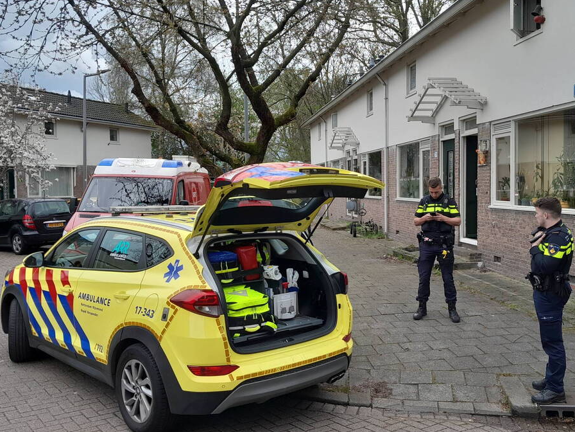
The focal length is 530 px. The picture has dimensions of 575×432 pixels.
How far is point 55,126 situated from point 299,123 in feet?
50.8

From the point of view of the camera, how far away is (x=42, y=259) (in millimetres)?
5256

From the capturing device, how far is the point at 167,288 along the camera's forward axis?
373 centimetres

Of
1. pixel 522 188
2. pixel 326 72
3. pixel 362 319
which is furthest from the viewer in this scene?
pixel 326 72

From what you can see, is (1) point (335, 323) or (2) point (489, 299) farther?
(2) point (489, 299)

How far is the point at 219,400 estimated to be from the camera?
351cm

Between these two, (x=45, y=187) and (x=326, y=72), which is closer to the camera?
(x=45, y=187)

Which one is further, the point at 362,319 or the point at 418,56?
the point at 418,56

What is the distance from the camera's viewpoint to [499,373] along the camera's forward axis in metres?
4.97

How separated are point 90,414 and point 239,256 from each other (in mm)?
1744

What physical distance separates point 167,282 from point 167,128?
34.8ft

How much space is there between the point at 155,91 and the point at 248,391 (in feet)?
63.7

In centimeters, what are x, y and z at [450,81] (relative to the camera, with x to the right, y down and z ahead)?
(339, -277, 1103)

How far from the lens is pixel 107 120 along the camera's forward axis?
103 ft

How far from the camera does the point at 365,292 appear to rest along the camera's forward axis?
850 cm

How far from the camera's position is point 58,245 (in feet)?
17.0

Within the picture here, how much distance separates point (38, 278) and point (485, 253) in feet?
26.5

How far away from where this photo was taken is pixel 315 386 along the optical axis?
188 inches

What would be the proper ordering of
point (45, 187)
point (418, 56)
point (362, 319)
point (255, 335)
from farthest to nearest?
point (45, 187) > point (418, 56) > point (362, 319) > point (255, 335)

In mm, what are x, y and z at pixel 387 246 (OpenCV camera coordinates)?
(2680, 813, 14206)

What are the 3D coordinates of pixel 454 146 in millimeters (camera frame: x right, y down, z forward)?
(3687, -1527, 11771)

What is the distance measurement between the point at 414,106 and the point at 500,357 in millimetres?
8434

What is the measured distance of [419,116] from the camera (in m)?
12.4
